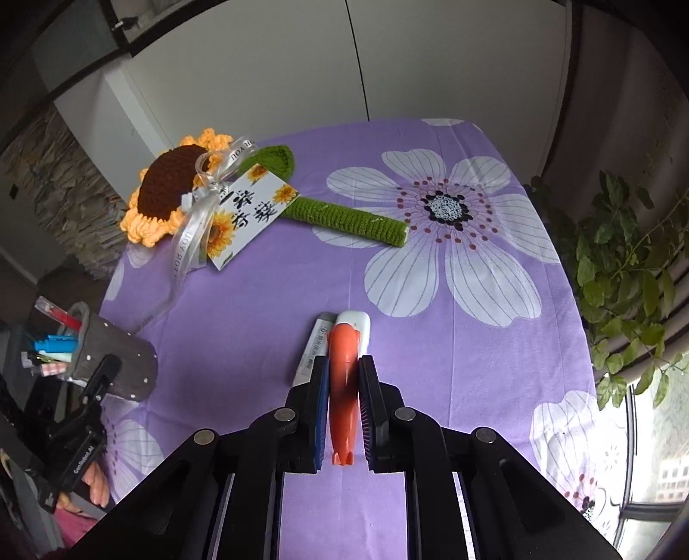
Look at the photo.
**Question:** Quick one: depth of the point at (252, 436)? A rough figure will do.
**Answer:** 6 centimetres

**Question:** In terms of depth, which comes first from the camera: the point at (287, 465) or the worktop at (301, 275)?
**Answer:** The point at (287, 465)

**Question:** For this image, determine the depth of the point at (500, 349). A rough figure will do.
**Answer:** 17 centimetres

